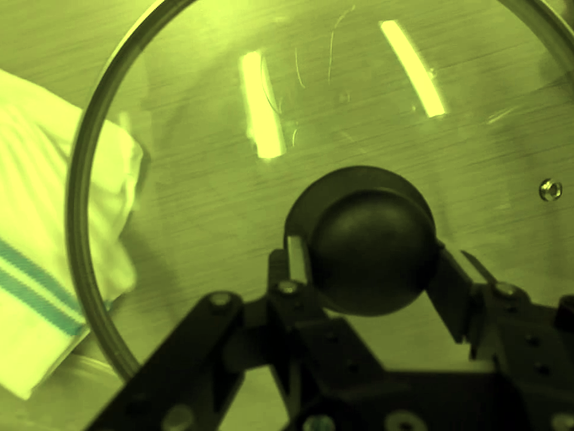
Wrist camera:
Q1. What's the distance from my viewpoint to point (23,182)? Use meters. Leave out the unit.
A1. 0.257

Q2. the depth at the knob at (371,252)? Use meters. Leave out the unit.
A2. 0.151

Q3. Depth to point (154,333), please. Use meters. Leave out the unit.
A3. 0.300

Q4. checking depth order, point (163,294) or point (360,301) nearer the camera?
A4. point (360,301)

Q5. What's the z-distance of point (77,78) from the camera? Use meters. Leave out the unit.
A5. 0.263

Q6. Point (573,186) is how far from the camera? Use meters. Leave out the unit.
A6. 0.271

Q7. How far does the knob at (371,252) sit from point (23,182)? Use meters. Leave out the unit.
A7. 0.214

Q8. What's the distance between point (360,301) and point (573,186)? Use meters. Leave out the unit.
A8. 0.195

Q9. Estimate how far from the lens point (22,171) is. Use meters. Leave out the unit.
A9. 0.258

